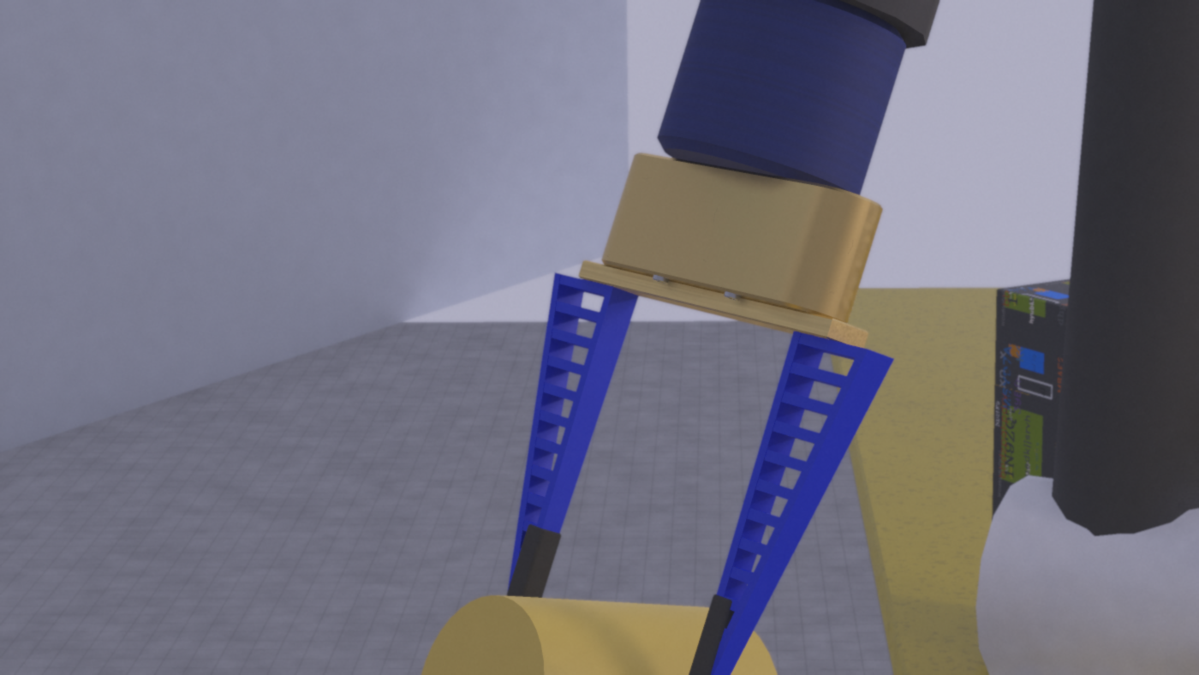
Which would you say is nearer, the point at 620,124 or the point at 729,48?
the point at 729,48

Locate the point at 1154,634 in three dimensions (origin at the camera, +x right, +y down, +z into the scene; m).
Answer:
(0.242, 0.130, 1.137)

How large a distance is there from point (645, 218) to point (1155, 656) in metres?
0.45

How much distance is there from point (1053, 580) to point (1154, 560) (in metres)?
0.05

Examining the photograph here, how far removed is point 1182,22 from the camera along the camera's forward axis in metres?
1.14

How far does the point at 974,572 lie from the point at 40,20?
10.795ft

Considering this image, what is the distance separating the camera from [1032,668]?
118.2cm

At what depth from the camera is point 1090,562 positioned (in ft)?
3.79

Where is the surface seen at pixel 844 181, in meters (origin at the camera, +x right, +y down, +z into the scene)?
(0.072, -0.046, 0.765)

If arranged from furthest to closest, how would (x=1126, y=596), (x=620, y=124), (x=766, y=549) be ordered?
(x=620, y=124) > (x=1126, y=596) > (x=766, y=549)

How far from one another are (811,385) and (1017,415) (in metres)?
0.65

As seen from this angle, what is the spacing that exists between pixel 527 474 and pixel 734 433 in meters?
3.81

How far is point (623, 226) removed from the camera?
0.81m

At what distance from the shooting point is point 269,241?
516.5cm

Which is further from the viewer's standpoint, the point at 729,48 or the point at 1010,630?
the point at 1010,630

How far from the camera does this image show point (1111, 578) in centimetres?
114.8

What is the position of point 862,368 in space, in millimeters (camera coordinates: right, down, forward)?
(73, 9, 724)

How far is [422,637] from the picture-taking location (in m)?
3.55

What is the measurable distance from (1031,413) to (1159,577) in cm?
24.0

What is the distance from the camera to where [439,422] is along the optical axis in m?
4.72

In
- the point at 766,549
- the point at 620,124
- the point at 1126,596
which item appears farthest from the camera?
the point at 620,124

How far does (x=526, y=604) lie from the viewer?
753 millimetres
